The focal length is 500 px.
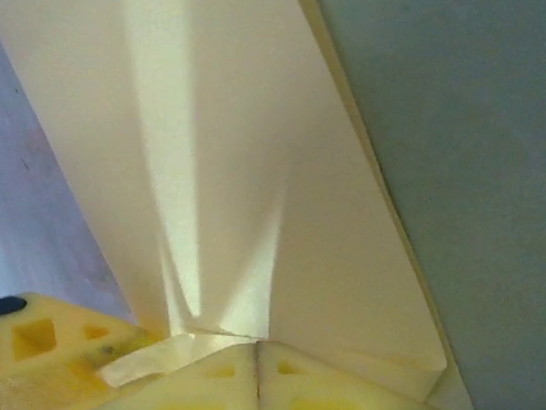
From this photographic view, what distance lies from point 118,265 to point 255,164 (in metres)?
0.075

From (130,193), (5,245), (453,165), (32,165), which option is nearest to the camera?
(453,165)

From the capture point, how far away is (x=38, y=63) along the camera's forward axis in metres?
0.124

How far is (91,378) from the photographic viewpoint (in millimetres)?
117

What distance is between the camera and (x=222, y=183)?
0.085 meters

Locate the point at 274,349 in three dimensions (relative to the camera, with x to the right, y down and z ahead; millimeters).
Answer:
(0, 25, 88)

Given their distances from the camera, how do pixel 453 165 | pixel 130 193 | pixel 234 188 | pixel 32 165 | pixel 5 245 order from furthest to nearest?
pixel 5 245 > pixel 32 165 > pixel 130 193 > pixel 234 188 > pixel 453 165

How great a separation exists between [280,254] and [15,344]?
3.12 inches

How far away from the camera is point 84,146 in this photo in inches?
4.81

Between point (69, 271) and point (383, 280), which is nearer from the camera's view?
point (383, 280)

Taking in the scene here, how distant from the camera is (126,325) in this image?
5.04 inches

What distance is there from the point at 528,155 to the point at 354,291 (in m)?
0.032

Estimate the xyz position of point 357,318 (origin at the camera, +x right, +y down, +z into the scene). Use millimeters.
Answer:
(12, 16, 74)

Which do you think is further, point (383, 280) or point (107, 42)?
point (107, 42)

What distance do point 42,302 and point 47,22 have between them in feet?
0.238

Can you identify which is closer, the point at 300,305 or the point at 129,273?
the point at 300,305

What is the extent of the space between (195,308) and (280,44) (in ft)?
0.221

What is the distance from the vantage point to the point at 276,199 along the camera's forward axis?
0.250ft

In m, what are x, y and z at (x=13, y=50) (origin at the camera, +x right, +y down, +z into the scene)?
(-0.074, -0.044, 0.134)

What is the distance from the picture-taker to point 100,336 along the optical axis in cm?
12.4

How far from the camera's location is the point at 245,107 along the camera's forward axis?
73mm

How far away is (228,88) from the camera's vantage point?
7.4 centimetres
